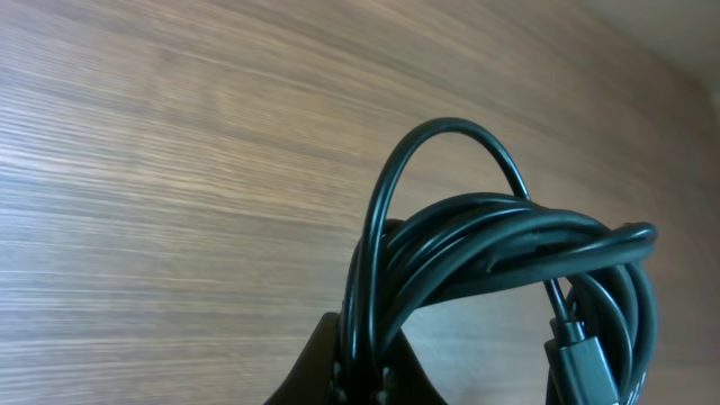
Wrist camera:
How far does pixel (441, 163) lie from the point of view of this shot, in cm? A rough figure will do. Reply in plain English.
The depth of pixel (441, 163) is 34 centimetres.
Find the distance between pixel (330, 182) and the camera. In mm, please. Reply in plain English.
The z-distance from the camera to pixel (330, 182) is 283 millimetres.
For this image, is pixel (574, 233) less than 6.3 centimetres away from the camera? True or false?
false
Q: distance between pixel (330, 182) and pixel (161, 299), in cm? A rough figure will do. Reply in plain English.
From pixel (330, 182) to pixel (161, 299) it is 14 centimetres.
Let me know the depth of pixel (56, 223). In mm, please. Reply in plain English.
Pixel (56, 223) appears at a camera distance of 198 millimetres.
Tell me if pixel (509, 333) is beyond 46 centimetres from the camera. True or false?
false
